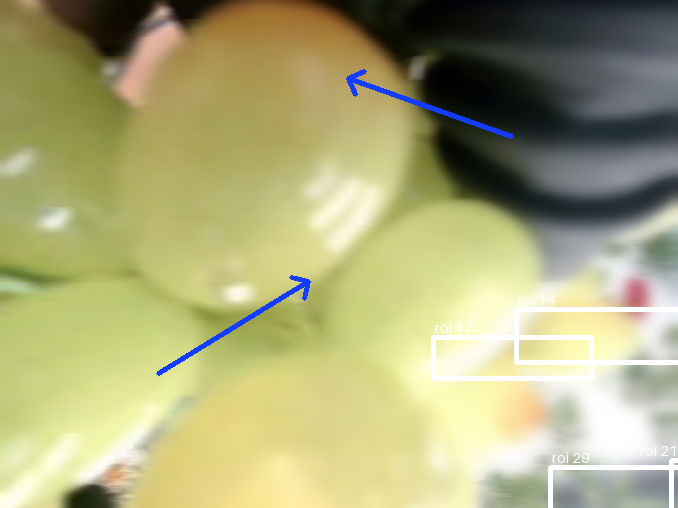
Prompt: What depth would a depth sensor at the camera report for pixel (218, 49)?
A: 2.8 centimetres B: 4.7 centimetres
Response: B: 4.7 centimetres

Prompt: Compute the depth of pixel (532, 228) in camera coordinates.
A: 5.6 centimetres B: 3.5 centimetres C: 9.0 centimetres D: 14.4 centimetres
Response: A: 5.6 centimetres

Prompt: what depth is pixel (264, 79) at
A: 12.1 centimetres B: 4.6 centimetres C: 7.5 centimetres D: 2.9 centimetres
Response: B: 4.6 centimetres

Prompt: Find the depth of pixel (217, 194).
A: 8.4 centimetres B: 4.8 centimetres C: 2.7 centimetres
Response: B: 4.8 centimetres

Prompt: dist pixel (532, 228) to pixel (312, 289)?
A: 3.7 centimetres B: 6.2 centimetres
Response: A: 3.7 centimetres

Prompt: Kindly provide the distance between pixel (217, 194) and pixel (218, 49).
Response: 1.7 centimetres

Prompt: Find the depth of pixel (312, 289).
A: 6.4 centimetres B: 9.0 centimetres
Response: A: 6.4 centimetres

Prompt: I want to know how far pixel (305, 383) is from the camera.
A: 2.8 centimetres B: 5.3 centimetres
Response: B: 5.3 centimetres

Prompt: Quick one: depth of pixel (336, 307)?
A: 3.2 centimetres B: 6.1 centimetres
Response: B: 6.1 centimetres

